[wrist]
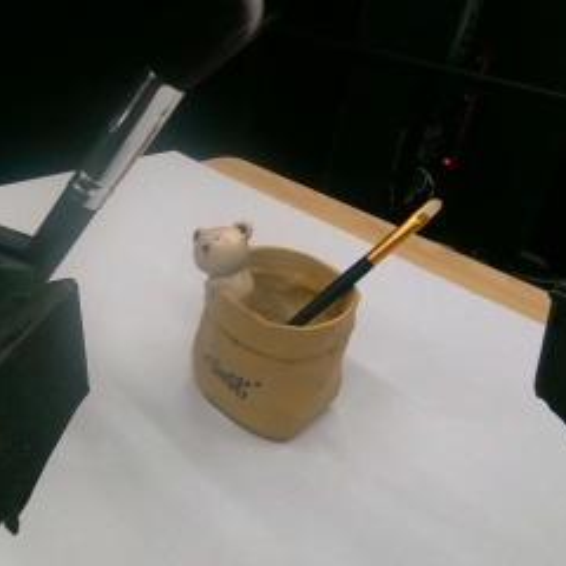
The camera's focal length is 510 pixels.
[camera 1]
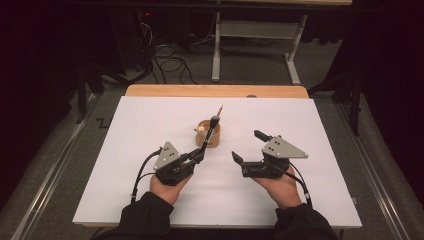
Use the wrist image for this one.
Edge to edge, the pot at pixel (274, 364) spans 0.076m.
